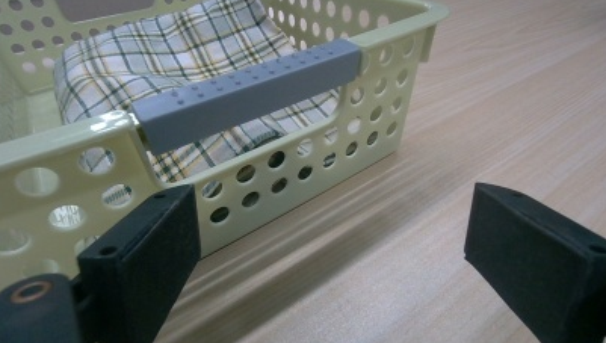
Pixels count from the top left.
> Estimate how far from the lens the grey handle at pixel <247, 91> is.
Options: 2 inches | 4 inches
4 inches
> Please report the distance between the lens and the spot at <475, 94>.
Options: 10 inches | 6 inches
10 inches
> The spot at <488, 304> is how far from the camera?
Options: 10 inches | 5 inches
5 inches
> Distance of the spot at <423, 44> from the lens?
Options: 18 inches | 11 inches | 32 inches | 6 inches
6 inches
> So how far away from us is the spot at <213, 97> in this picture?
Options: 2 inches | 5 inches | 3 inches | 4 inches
4 inches
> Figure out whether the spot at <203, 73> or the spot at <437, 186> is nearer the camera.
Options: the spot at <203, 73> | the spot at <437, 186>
the spot at <437, 186>
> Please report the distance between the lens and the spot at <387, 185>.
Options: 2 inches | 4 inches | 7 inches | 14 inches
7 inches
